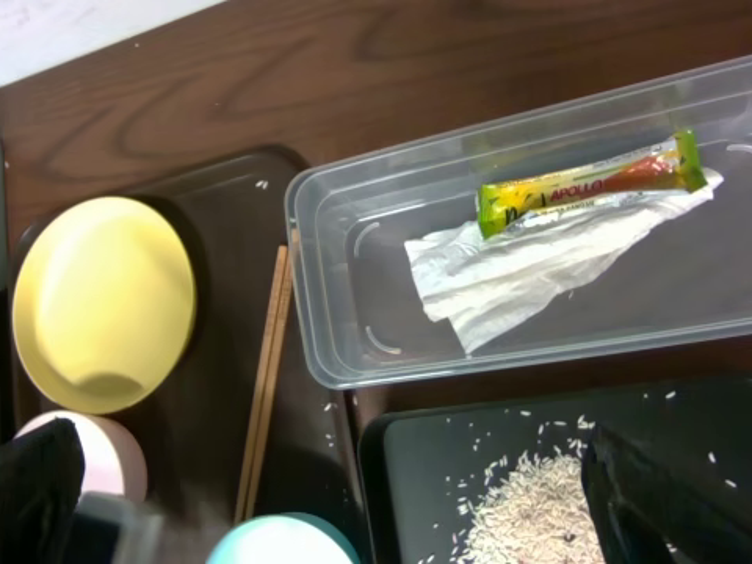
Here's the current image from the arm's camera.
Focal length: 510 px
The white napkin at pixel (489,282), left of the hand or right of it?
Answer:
right
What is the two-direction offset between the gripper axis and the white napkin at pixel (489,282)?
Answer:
Right: 0.109 metres, then down: 0.074 metres
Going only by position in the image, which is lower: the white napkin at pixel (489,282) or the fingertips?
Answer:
The fingertips
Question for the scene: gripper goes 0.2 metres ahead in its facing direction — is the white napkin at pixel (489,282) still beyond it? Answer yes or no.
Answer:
Yes
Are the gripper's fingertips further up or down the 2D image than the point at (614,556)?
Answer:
Up
